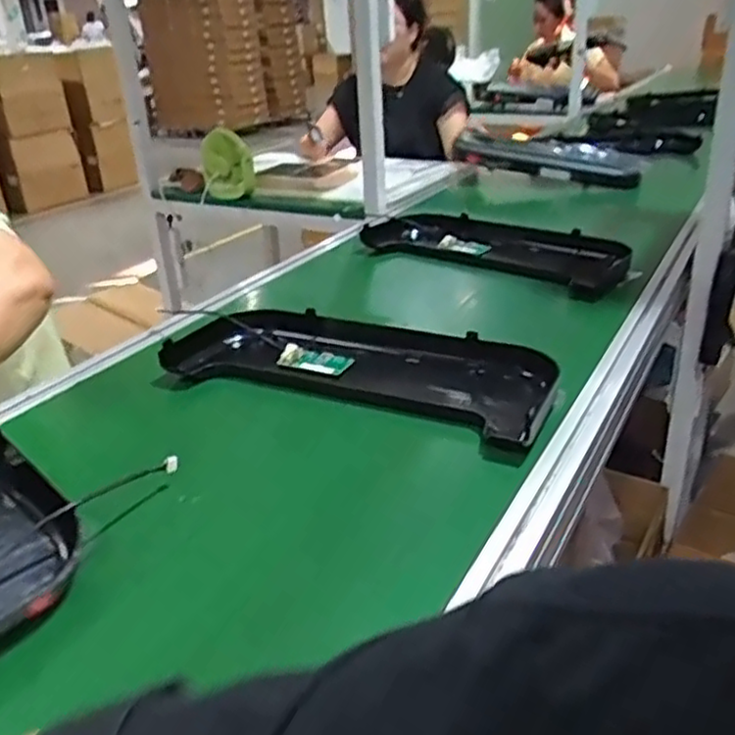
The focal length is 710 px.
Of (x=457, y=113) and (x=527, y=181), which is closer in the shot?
(x=527, y=181)

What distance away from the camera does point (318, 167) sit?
222.0 centimetres

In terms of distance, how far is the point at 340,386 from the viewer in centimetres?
88.1

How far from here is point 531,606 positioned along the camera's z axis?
0.164 meters

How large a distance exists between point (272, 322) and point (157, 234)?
4.410ft

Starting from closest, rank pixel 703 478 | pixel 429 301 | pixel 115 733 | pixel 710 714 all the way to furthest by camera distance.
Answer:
pixel 710 714 < pixel 115 733 < pixel 429 301 < pixel 703 478

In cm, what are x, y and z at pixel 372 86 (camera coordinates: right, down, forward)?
(1.2, -62.7, 159.2)

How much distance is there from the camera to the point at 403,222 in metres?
1.476

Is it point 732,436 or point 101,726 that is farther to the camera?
point 732,436

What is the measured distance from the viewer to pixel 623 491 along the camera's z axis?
4.677 feet

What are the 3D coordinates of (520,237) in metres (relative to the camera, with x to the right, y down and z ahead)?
(0.290, -0.246, 1.350)

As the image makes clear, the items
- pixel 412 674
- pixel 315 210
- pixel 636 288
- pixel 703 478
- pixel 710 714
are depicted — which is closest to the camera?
pixel 710 714

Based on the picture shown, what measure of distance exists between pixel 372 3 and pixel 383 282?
58.1 cm

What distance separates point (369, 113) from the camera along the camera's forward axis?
1604mm

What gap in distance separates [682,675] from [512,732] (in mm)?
36

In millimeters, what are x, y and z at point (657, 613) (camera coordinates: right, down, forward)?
(61, 52, 151)

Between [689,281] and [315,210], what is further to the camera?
[315,210]

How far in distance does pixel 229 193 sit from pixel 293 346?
107.5cm

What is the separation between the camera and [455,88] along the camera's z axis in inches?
84.84

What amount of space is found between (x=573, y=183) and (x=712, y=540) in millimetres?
923

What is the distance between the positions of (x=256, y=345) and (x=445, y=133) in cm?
153.7

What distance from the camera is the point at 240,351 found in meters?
1.024

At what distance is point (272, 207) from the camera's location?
6.312 feet
